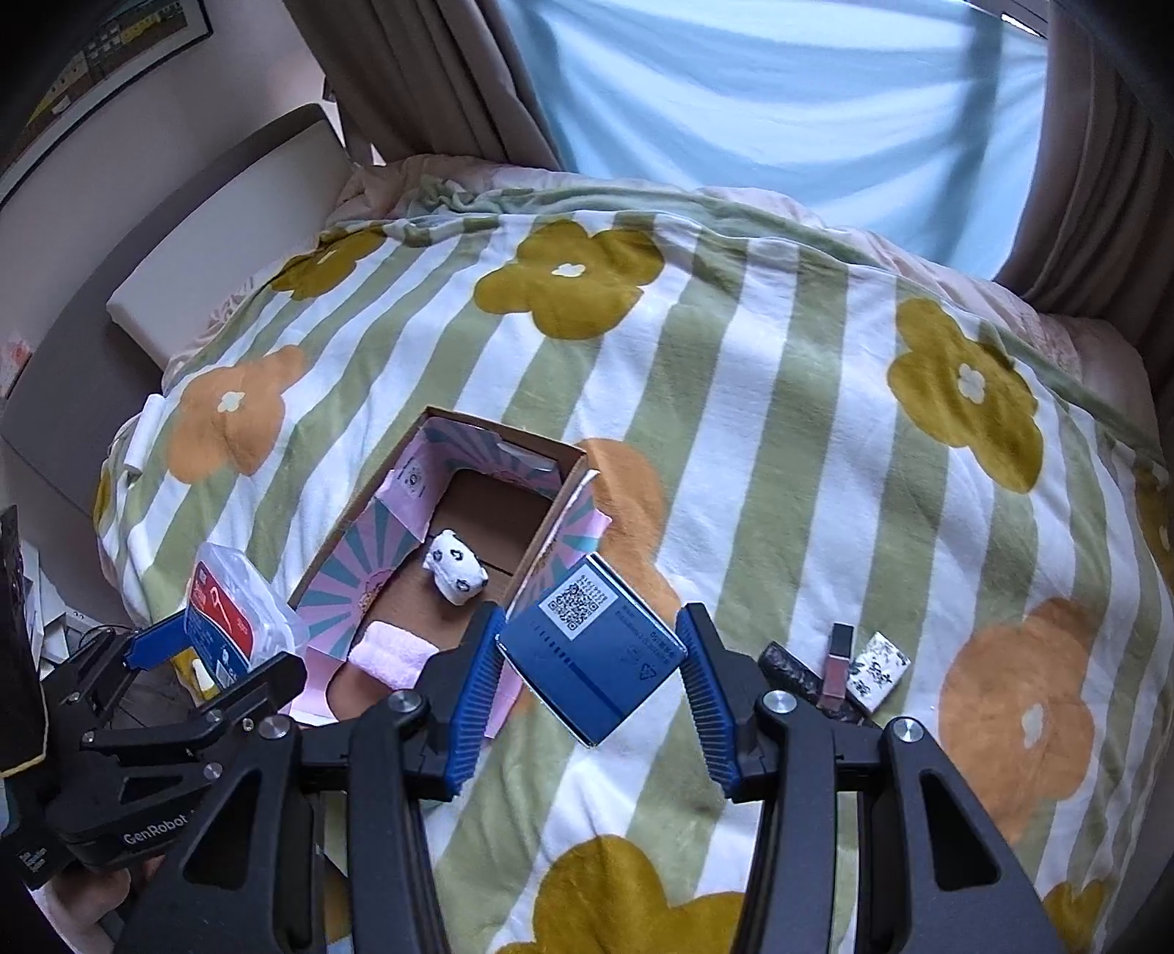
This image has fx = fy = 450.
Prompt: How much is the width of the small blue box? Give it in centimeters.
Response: 3.4 centimetres

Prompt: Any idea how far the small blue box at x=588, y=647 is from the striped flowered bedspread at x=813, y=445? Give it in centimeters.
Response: 39.8 centimetres

